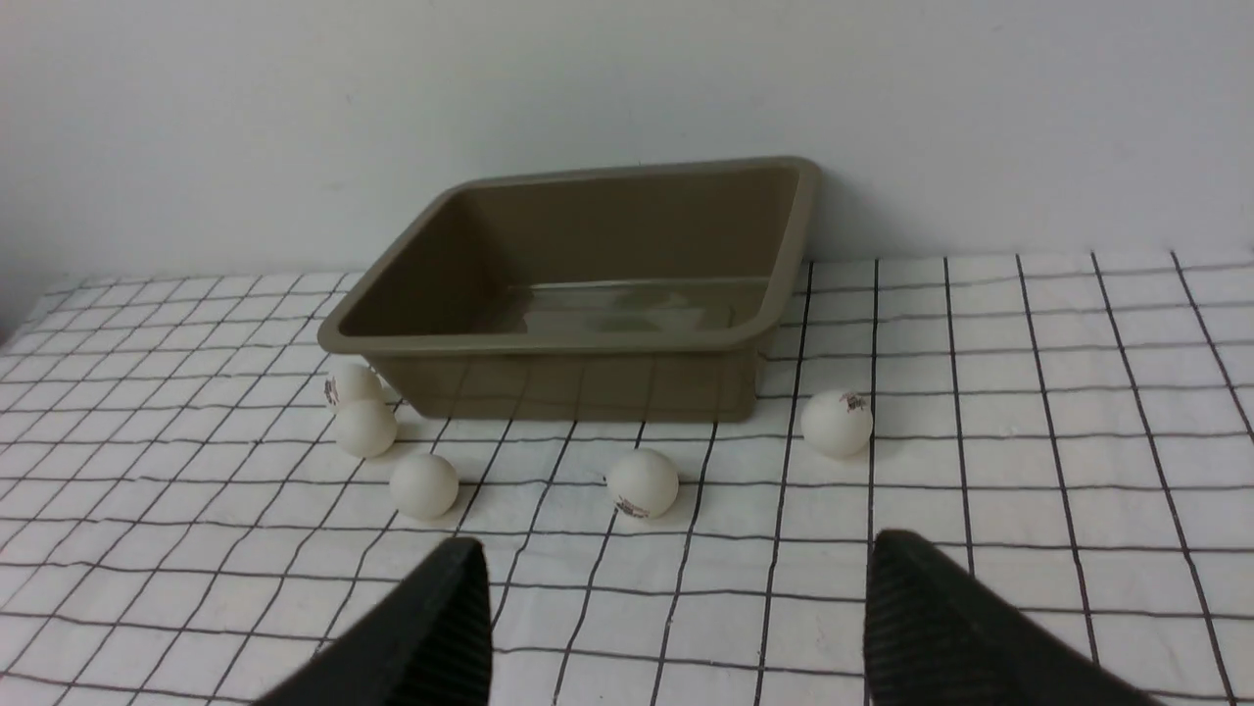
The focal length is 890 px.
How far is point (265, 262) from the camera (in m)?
0.815
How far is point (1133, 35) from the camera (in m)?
0.521
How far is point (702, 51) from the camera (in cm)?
58.4
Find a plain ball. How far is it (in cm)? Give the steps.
Position in the image: (838, 423)
Opposite edges: (800, 424), (873, 424)
Size in pixels = 873 - 800 = 73 px
True size ~ 3.9 cm
Distance from the camera = focal length * true size / size in pixels = 890 * 3.9 / 73 = 47.5 cm
